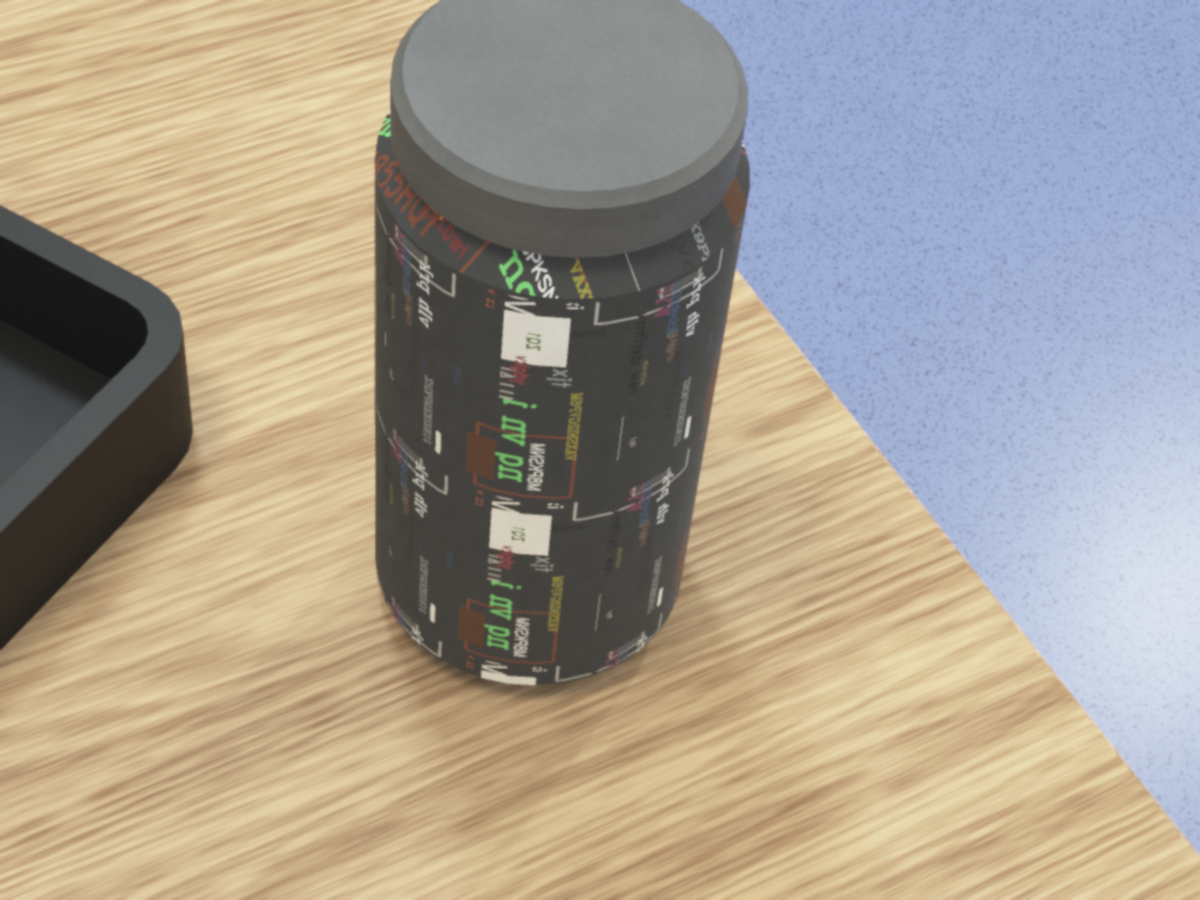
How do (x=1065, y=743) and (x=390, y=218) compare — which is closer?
(x=390, y=218)

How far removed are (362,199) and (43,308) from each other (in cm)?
8.9

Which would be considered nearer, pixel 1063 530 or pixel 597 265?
pixel 597 265

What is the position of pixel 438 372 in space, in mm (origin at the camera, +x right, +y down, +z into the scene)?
(-28, -14, 395)

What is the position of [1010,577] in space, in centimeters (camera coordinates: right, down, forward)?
(23.4, 7.3, 128.0)

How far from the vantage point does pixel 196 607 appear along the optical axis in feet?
1.55

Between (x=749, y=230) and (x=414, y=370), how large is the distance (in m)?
1.06

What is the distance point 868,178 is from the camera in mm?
1484

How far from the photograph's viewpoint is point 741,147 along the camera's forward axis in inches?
15.11

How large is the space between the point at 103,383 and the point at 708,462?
13.7 centimetres

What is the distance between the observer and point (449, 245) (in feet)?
1.23

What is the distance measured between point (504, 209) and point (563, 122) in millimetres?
19

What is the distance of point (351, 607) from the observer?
47.4 centimetres

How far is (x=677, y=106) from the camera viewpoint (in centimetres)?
37.3

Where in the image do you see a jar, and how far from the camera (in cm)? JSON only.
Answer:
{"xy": [549, 322], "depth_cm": 37.5}

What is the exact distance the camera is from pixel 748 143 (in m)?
1.50

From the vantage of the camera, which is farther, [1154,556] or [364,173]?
[1154,556]

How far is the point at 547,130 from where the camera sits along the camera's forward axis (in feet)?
1.20
